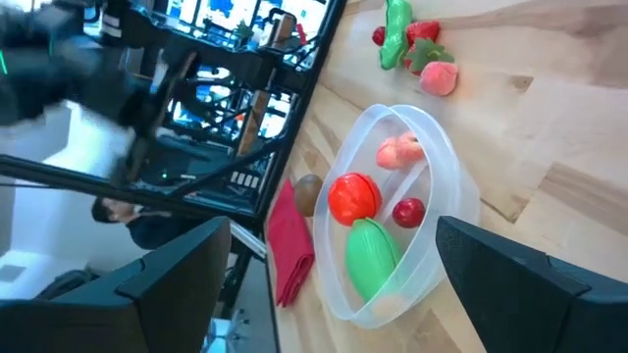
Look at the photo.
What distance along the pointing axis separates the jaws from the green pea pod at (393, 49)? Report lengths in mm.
The remaining forward travel before the fingers are even with the green pea pod at (393, 49) is 286 mm.
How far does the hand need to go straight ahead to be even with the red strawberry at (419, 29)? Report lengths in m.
Moving straight along its axis, the tool tip reaches the level of the red strawberry at (419, 29) after 0.255 m.
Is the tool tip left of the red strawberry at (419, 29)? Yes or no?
Yes.
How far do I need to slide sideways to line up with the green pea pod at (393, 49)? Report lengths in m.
Lining my fingers up with the green pea pod at (393, 49) takes a sideways move of 0.079 m right.
